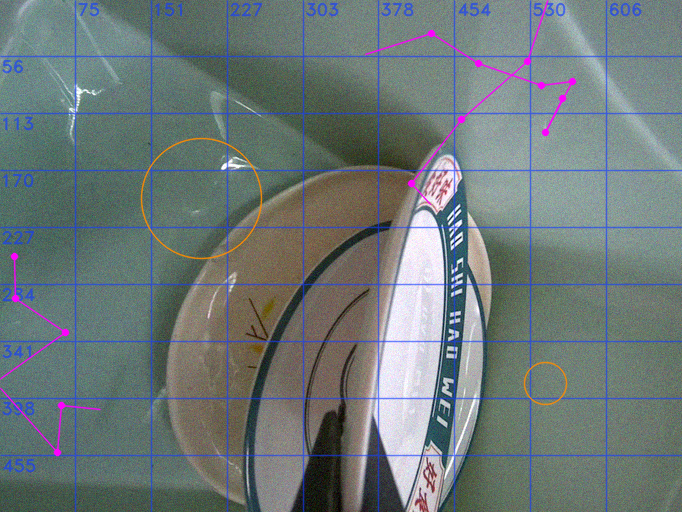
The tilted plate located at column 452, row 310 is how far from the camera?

roughly 18.5 cm

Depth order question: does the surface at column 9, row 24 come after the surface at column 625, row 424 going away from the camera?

nope

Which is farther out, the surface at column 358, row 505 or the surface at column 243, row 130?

the surface at column 243, row 130

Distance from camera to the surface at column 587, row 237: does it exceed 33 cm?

nope

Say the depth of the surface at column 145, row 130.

roughly 15.2 cm

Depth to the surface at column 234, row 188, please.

roughly 17.4 cm

